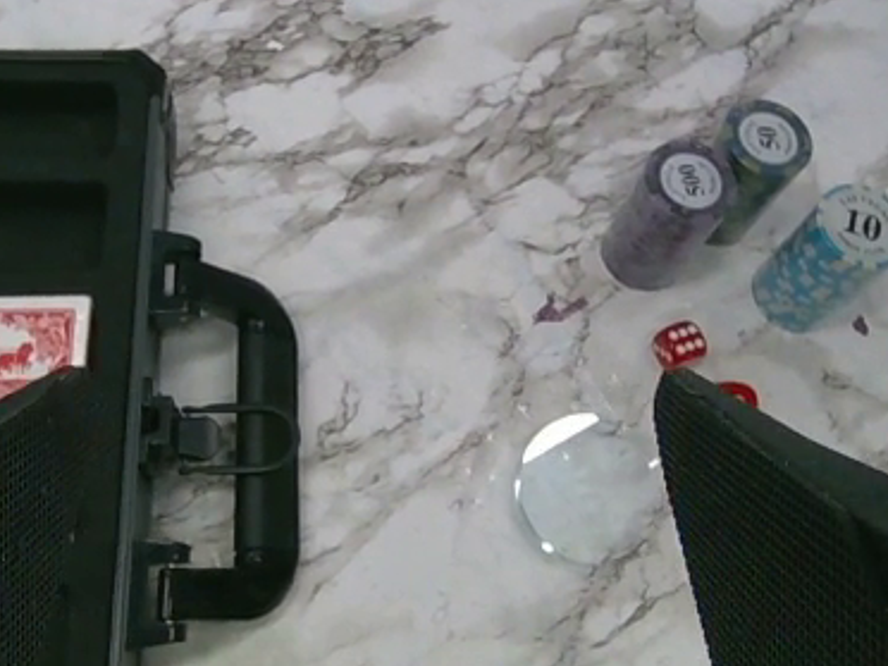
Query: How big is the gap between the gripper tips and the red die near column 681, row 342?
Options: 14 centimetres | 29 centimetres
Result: 29 centimetres
